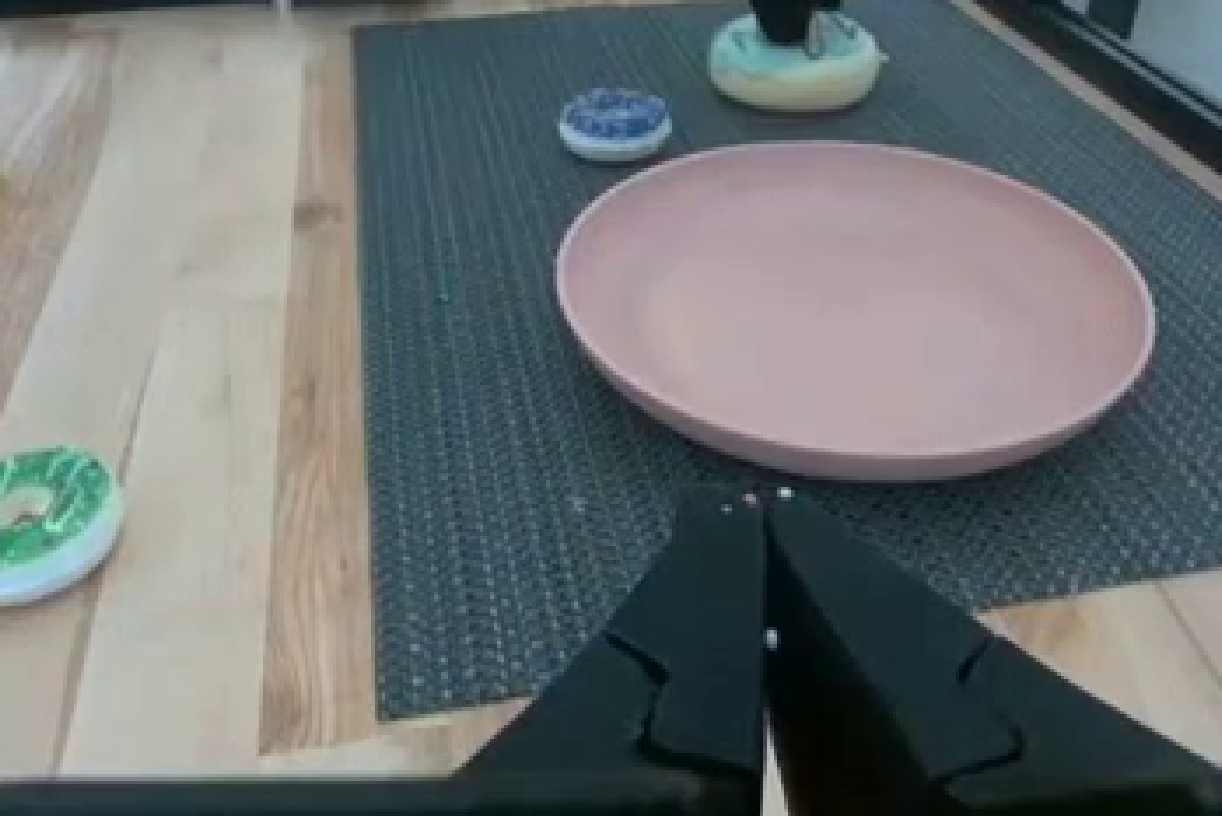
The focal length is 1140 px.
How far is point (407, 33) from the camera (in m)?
0.640
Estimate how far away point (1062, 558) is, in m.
0.309
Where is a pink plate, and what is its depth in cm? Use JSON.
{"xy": [849, 302], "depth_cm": 40.5}
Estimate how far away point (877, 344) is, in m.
0.382
